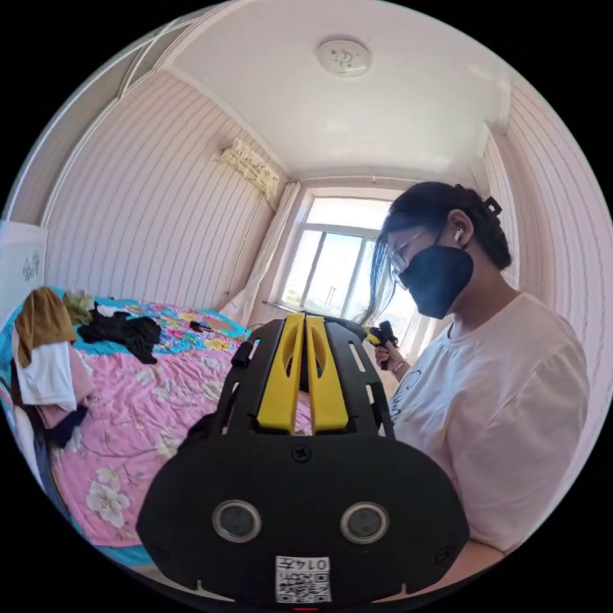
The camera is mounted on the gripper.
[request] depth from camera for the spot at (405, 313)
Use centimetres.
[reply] approx. 214.1 cm
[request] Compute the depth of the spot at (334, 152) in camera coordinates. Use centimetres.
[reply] approx. 193.8 cm
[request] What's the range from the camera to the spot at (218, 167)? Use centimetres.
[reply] approx. 172.0 cm
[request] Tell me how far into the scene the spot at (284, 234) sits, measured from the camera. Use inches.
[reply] approx. 113.6 in
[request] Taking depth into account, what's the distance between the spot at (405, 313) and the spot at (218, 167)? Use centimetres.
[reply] approx. 314.3 cm
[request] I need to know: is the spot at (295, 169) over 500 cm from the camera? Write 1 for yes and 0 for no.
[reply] 0
